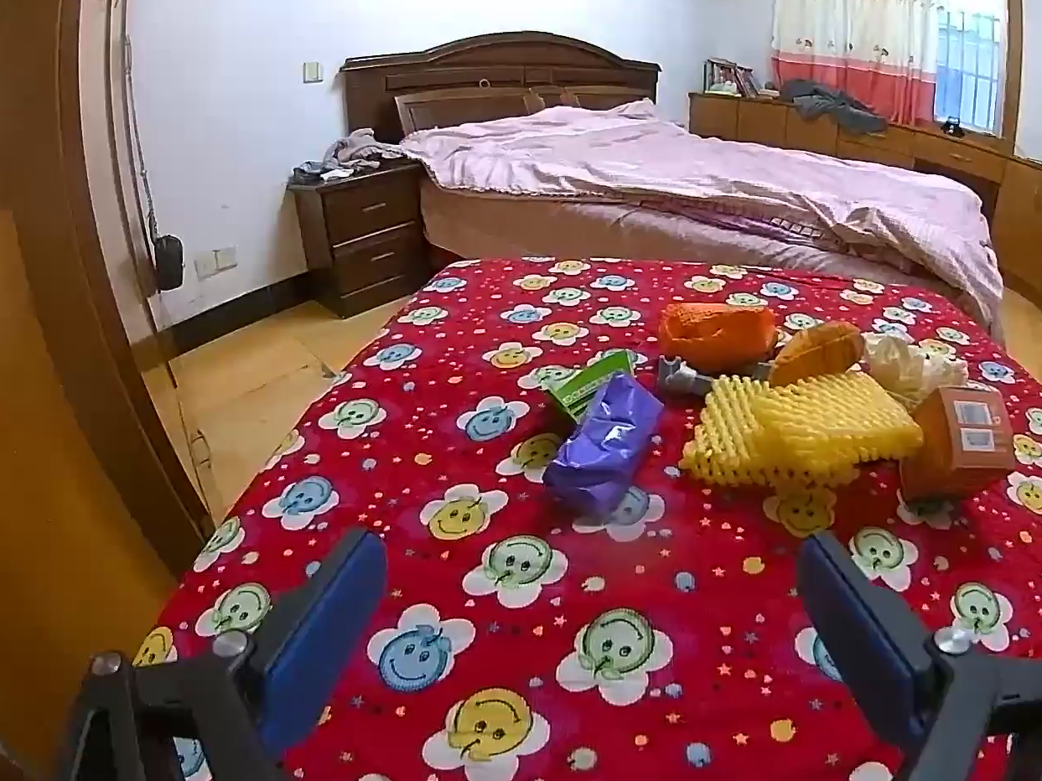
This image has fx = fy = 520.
Q: For the purple wrapper, is its width over 6 centimeters? Yes or no?
A: No
Q: How far would I have to move to get from the red smiley-print cloth at pixel x=601, y=631 to the brown cardboard box at pixel x=956, y=437 in a straight line? Round it.
A: 18 centimeters
Q: How much distance separates the camera from the dark nightstand? Round it.
A: 167 centimeters
